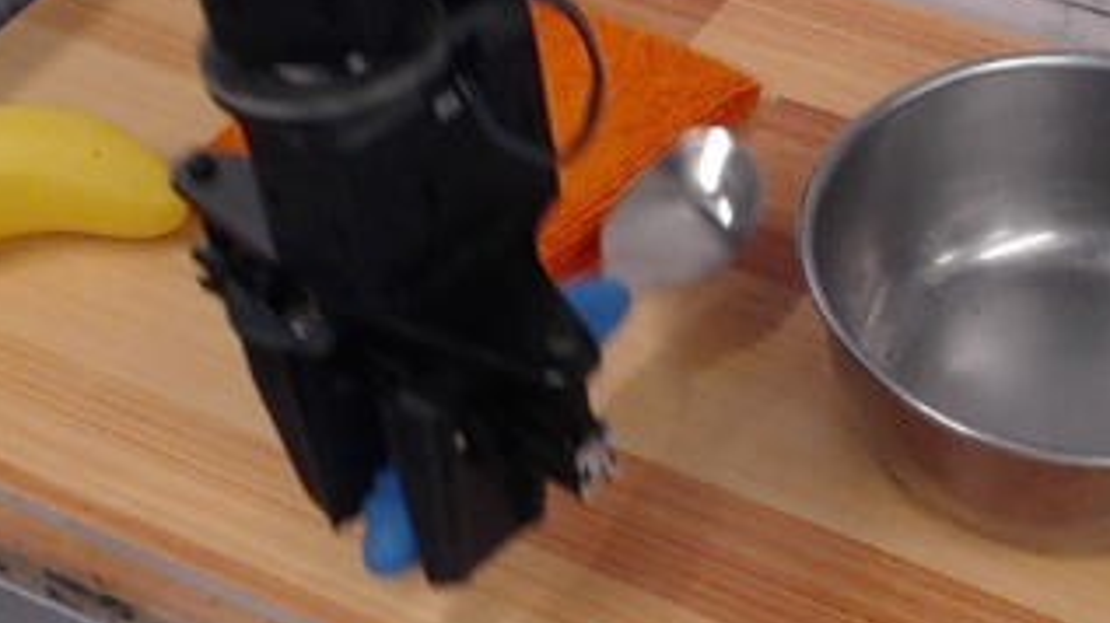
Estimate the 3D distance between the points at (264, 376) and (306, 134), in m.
0.08
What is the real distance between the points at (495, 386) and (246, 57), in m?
0.07
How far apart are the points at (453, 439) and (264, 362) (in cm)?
5.0
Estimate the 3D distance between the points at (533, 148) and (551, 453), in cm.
5.5
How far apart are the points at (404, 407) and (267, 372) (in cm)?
4.1
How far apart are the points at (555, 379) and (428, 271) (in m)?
0.04
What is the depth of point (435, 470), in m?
0.38
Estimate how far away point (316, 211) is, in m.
0.36
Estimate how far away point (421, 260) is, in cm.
36.6
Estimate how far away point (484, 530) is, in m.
0.40
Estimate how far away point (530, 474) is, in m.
0.41
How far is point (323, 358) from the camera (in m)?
0.40
